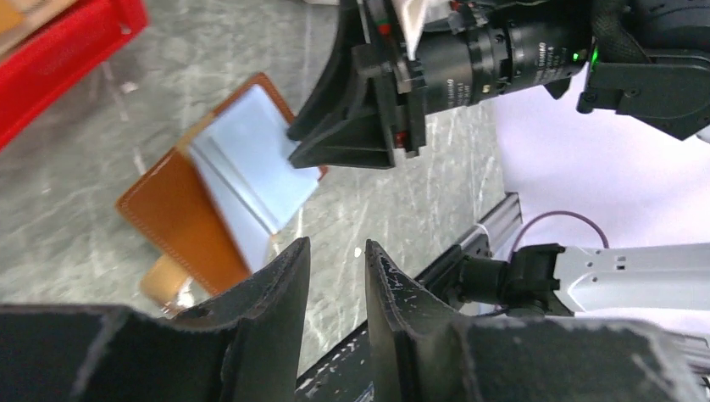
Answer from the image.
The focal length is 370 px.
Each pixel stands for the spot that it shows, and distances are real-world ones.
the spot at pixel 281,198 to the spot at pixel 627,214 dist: 0.63m
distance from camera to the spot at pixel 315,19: 0.34m
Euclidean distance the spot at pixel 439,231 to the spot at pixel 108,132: 0.40m
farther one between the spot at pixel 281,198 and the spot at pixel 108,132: The spot at pixel 281,198
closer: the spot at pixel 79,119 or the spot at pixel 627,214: The spot at pixel 79,119
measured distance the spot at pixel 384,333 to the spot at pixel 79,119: 0.22m
